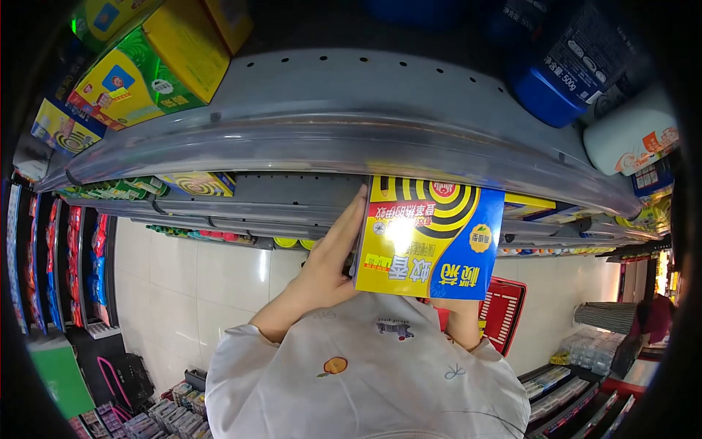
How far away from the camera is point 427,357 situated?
22.7 centimetres

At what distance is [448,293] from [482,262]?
0.044 metres

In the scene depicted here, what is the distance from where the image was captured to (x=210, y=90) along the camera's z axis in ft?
0.339

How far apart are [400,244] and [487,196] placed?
9.5cm

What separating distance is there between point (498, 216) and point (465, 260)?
5.5cm

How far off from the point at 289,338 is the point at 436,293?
0.636 feet

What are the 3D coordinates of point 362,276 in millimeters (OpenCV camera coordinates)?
(14, 46, 178)

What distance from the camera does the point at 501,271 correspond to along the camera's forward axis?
127.0 centimetres

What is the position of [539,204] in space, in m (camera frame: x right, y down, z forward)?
(0.291, -0.023, 0.240)

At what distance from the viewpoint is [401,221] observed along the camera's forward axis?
178 mm

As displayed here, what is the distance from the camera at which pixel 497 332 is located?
66.7cm

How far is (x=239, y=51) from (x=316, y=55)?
0.204 feet

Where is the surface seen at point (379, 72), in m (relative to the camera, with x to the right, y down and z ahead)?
(0.020, -0.087, 0.111)

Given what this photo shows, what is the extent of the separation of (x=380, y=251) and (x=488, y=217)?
10.8 cm

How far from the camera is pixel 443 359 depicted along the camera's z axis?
0.736 ft

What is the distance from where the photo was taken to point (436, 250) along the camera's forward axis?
0.591 ft

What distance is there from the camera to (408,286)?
7.09 inches

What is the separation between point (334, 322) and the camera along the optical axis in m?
0.288
